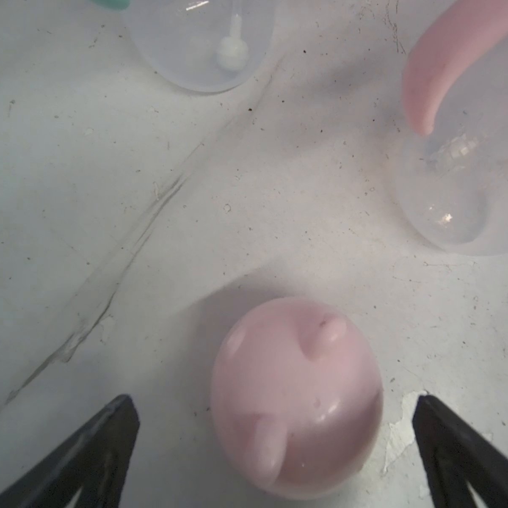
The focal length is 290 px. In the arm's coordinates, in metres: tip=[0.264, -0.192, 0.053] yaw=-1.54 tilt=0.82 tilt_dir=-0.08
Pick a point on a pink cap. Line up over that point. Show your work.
Pink cap: at (294, 395)
Going straight down, the gripper lands at: (281, 412)
Error right in the picture ≈ 0.002 m
Error up in the picture ≈ 0.006 m
Picture right, in the arm's axes = (cos(yaw), sin(yaw)) = (cos(-1.54), sin(-1.54)) = (0.031, -1.000)
Picture up, in the arm's axes = (-sin(yaw), cos(yaw)) = (1.000, 0.031)
Move = error right × picture right + error up × picture up = 0.002 × (0.031, -1.000) + 0.006 × (1.000, 0.031) = (0.006, -0.002) m
New position = tip + move = (0.264, -0.192) + (0.006, -0.002) = (0.270, -0.194) m
Distance to move = √(0.006² + (-0.002)²) = 0.006 m
Already lined up (within 0.02 m)? 0.006 < 0.02, so yes
